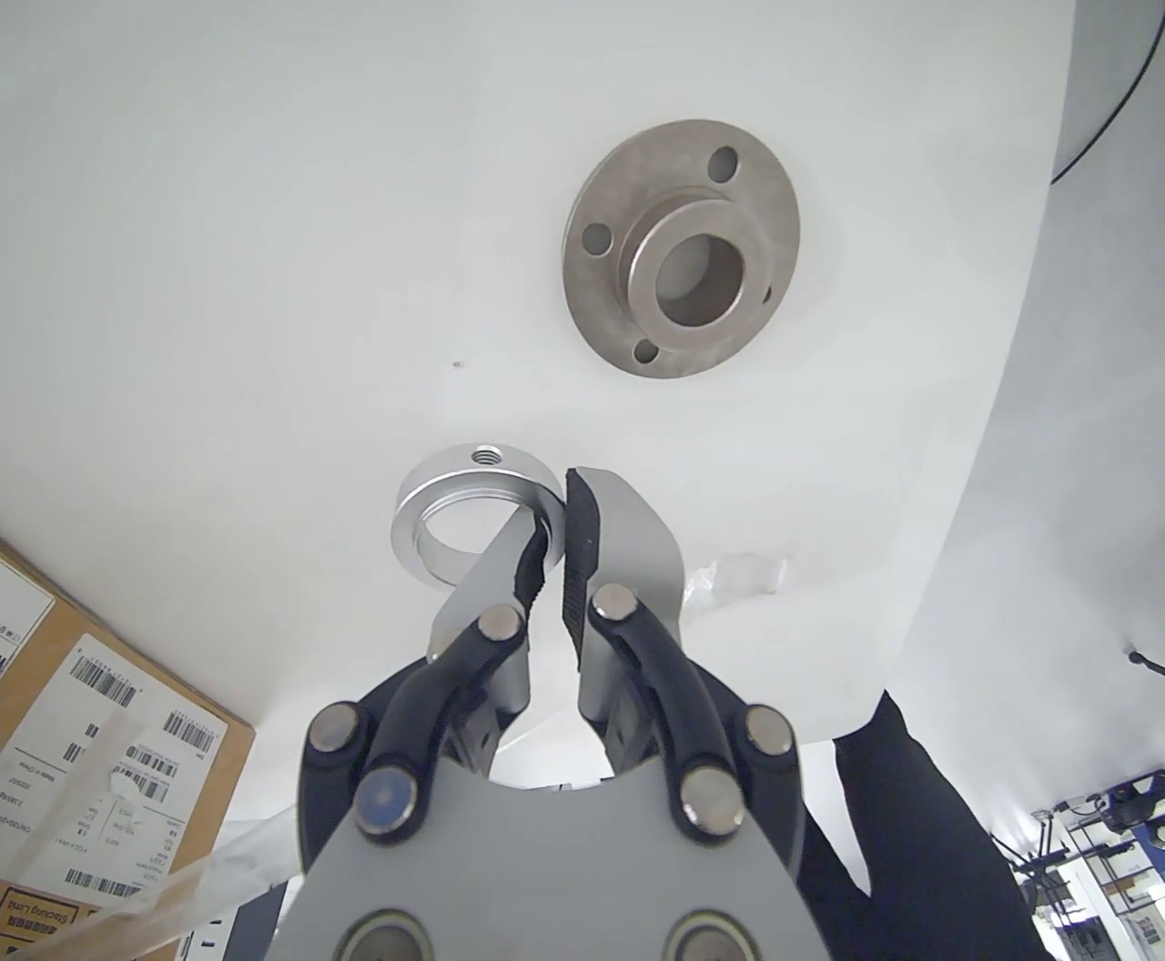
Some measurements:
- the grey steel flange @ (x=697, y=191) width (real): 0.053 m
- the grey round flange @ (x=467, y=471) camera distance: 0.116 m
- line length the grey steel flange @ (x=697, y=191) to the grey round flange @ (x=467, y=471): 0.084 m
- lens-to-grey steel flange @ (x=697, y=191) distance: 0.085 m
